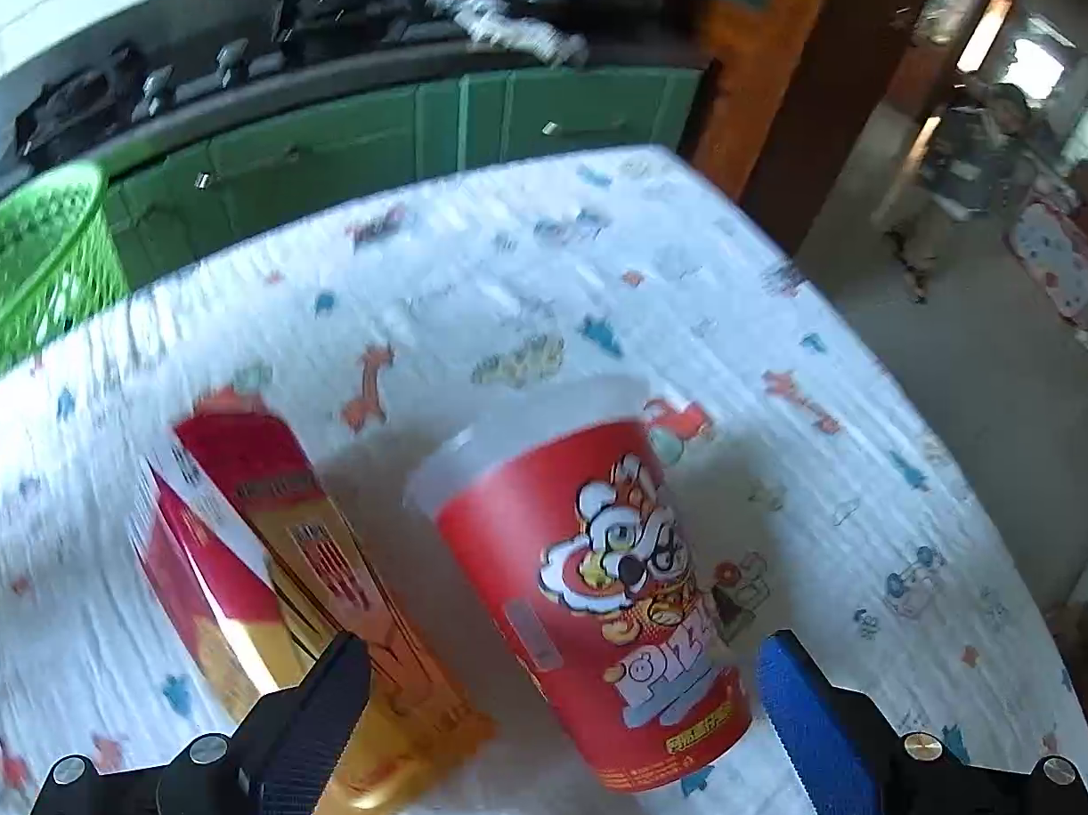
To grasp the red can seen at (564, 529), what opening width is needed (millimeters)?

I'd put it at 60 millimeters.

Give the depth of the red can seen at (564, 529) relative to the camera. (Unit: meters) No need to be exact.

It's about 0.15 meters away.

